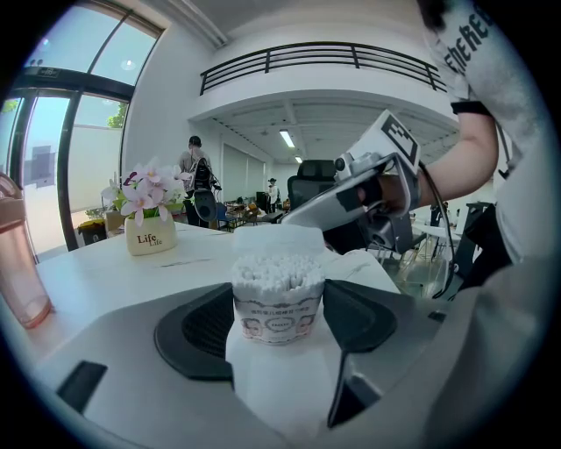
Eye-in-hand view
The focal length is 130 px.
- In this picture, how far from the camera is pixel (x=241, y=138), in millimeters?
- 3611 mm from the camera.
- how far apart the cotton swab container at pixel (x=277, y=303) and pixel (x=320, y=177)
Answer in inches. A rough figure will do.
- Around 44 in.
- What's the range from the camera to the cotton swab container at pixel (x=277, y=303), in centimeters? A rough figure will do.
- It's 7 cm away.
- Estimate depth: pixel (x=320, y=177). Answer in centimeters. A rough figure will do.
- Close to 105 cm.
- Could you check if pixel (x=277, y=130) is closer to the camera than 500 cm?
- Yes.
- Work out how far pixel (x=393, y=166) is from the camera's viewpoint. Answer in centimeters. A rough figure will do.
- The depth is 10 cm.
